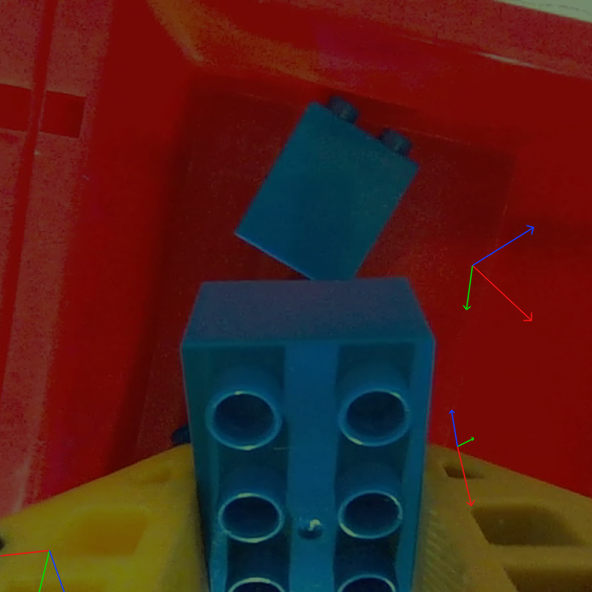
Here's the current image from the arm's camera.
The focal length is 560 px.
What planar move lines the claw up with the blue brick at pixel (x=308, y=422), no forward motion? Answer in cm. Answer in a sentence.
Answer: Move 0.0 centimetres left and 2.3 centimetres up.
